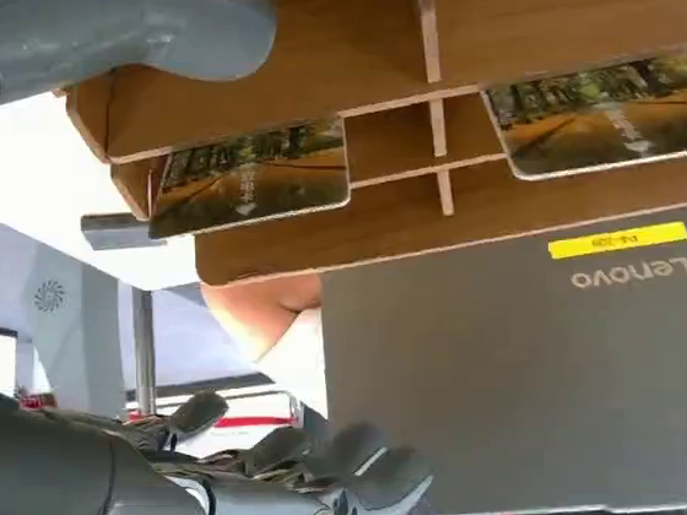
1. Pixel (264, 135): more than 0.4m from the lens or not?
No
2. Find the depth of pixel (428, 164).
Roughly 0.171m from the viewpoint.
3. Can you estimate how far pixel (428, 75) is from pixel (264, 135)?
~0.050m
